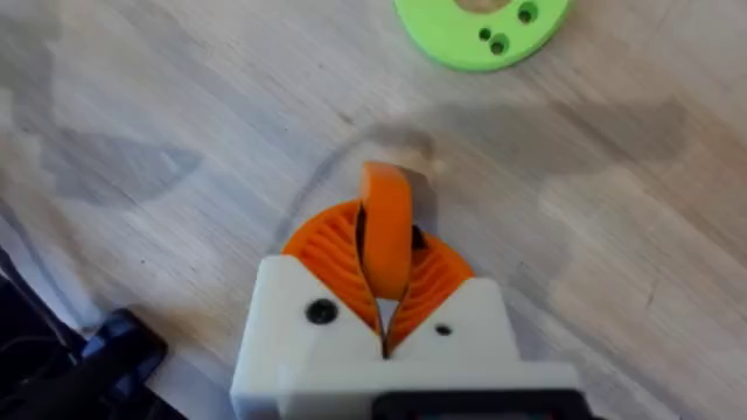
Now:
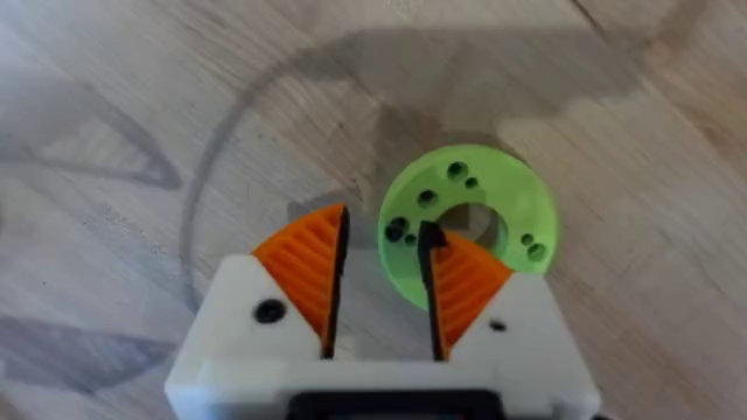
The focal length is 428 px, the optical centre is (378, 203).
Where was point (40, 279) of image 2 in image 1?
[94, 80]
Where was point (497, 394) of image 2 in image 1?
on the gripper
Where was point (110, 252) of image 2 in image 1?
[153, 46]
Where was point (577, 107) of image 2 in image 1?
out of view
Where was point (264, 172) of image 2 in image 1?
out of view
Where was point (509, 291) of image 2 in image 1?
moved
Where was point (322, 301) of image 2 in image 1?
on the gripper
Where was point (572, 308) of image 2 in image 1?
[605, 74]
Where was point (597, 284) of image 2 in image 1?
[630, 43]
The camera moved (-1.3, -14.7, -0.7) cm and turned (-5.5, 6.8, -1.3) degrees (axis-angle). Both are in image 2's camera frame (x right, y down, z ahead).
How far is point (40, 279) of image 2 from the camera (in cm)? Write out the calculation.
Match in image 1: (94, 80)
Lens distortion: small
Without the rotation = (94, 80) rotated by (5.5, -6.8, 1.3) degrees = (6, 12)
Parallax in y = 12 − 279 = -267 px
Pixels from centre = 12 − 203 = -191 px
Depth = (focal length × move down − pixels from centre × move ahead) ÷ parallax = (428 × (-14.7) − (-191) × (-0.7)) ÷ (-267) = (-6291.6 − 133.7) ÷ (-267) = -6425.3 ÷ (-267) = 24.1 cm
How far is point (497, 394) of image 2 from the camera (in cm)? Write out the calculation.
Match in image 1: it moves with the camera, so can't triangulate
Depth ≈ 10.9 cm
